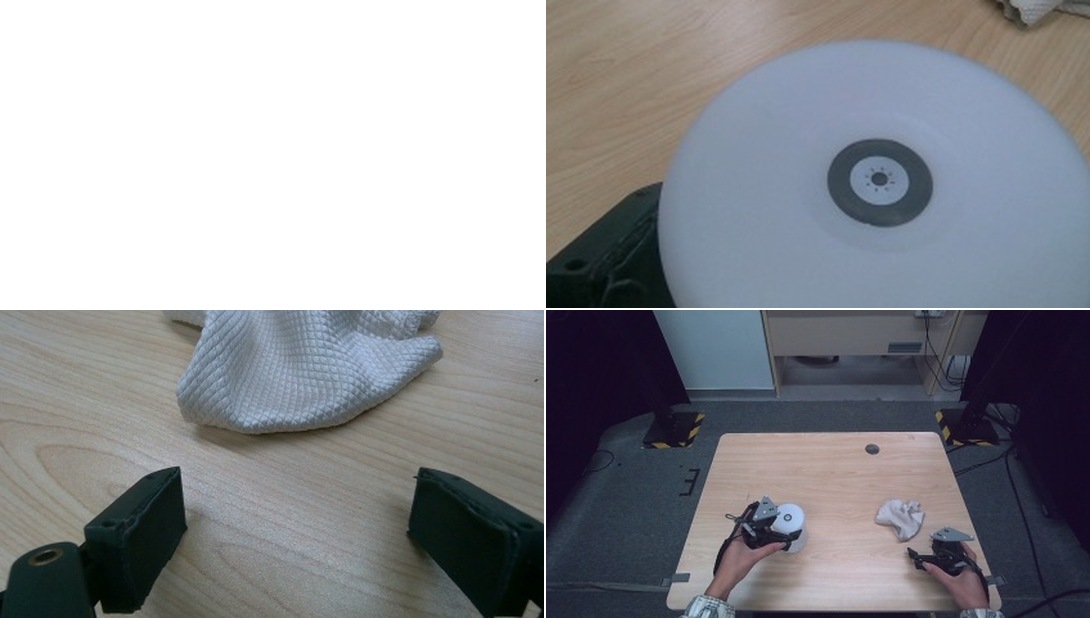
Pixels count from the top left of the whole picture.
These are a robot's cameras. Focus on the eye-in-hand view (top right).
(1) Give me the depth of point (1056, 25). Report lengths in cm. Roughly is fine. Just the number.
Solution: 30
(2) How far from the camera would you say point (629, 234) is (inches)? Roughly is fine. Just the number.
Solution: 3
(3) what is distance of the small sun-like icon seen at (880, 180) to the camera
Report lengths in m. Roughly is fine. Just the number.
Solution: 0.07
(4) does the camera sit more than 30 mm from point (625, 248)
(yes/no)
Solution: Yes
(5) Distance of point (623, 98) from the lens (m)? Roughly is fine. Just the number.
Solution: 0.25
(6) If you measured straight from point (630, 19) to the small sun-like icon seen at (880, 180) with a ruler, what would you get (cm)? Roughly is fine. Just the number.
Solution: 29
